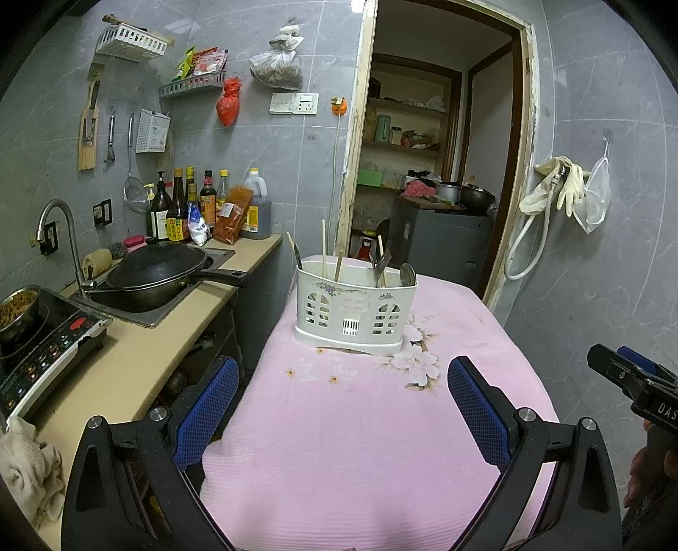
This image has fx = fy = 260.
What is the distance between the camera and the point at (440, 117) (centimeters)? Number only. 179.1
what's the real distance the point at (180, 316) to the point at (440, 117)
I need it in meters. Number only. 2.347
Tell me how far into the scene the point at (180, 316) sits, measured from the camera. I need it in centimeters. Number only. 43.9
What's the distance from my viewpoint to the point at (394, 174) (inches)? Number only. 81.3
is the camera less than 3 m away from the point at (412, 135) yes
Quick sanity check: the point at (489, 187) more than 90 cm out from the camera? yes
